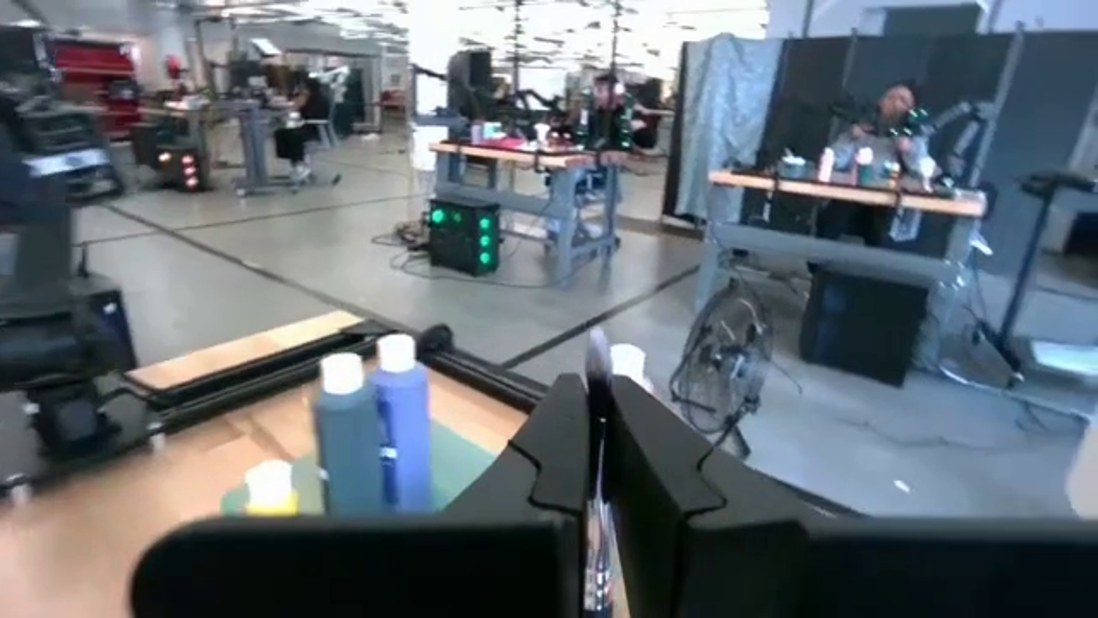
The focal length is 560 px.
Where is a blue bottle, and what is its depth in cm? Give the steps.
Pixel: (398, 378)
Edge pixels: (381, 424), (429, 422)
Apparent size = √((429 − 381)² + (424 − 422)²) = 48 px
Real size ≈ 4.0 cm
Depth = focal length × real size ÷ apparent size = 560 × 4.0 ÷ 48 = 46.7 cm
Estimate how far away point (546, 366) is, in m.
2.602
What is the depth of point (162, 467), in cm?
54.6
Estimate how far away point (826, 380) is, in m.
2.576
